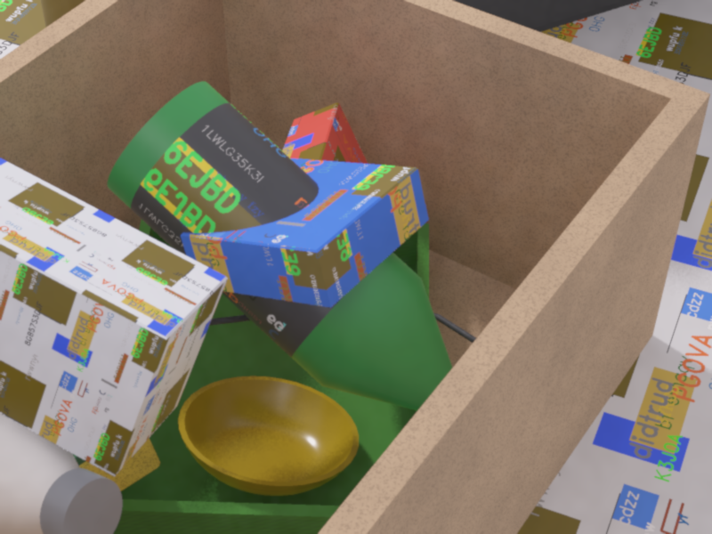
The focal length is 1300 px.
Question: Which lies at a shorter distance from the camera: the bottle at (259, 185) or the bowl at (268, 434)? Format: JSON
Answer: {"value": "bottle"}

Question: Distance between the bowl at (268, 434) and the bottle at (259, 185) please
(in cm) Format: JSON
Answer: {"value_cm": 15.7}

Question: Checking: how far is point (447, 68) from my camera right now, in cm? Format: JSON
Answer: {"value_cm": 68.6}

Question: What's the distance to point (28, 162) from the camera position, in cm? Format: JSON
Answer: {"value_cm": 66.5}

